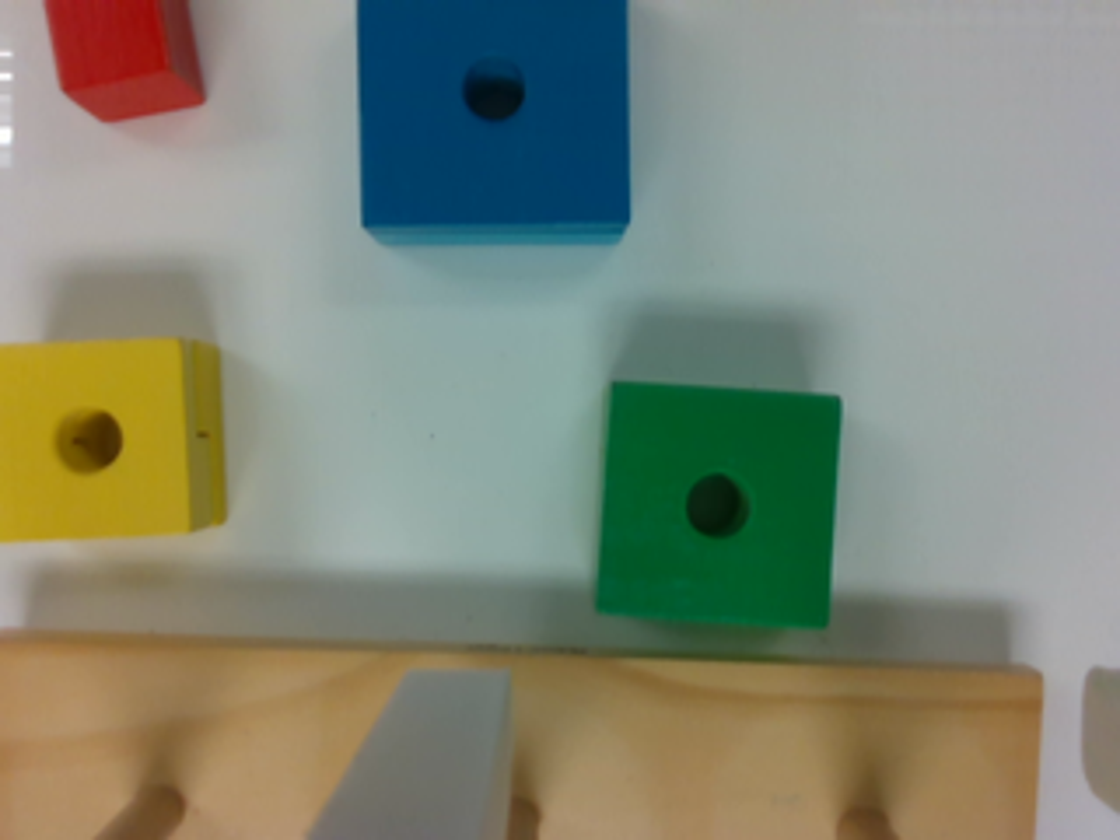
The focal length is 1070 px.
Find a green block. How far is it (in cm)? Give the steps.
Position in the image: (722, 477)
Opposite edges: (712, 622), (726, 388)
Span in pixels = sqrt((726 - 712)^2 + (622 - 388)^2) = 234 px
Actual span: about 6.0 cm
Depth = focal length * actual span / span in pixels = 1070 * 6.0 / 234 = 27.4 cm
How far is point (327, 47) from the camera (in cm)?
30.1
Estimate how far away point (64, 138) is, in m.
0.299
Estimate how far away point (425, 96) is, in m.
0.272
